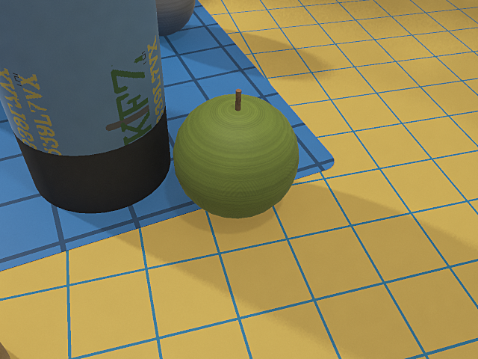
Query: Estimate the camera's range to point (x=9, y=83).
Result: The camera is 184 mm from point (x=9, y=83).
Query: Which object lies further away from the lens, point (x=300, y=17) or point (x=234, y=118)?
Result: It's point (x=300, y=17).
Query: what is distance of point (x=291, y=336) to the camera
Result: The camera is 191 mm from point (x=291, y=336).
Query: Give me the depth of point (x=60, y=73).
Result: About 176 mm.
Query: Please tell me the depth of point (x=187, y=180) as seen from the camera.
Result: Point (x=187, y=180) sits about 209 mm away.
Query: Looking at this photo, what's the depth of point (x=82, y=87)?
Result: The camera is 182 mm from point (x=82, y=87).
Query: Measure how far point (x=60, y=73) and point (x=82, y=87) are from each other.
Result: I'd say 10 mm.
